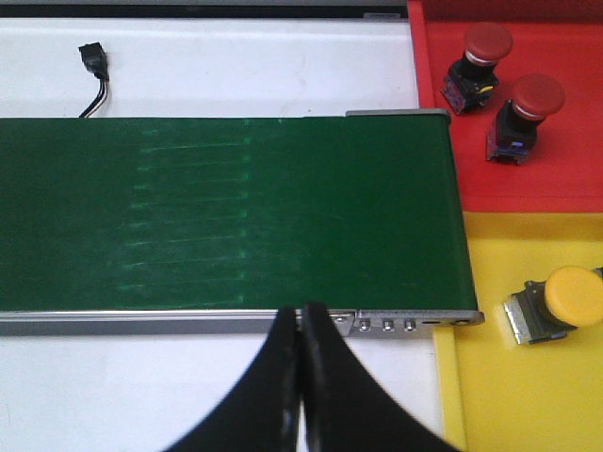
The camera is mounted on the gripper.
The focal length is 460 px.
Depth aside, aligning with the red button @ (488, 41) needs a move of 14.6 centimeters right and 6.9 centimeters up.
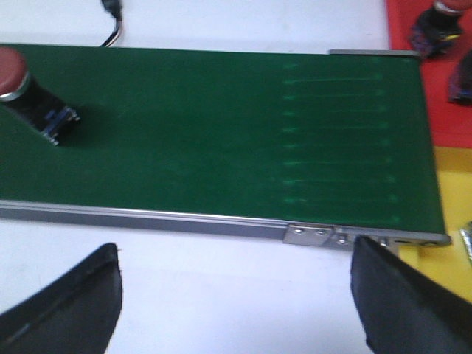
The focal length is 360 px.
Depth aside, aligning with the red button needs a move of 13.9 centimeters left and 4.9 centimeters up.
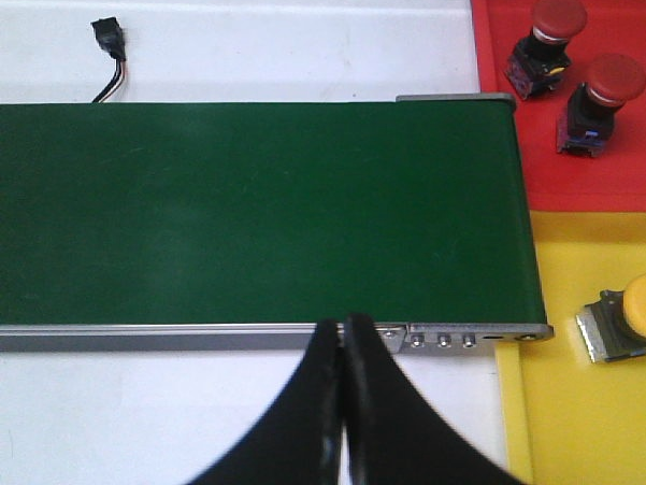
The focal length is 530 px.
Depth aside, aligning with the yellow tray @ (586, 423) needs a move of 14.7 centimeters right and 16.5 centimeters down.
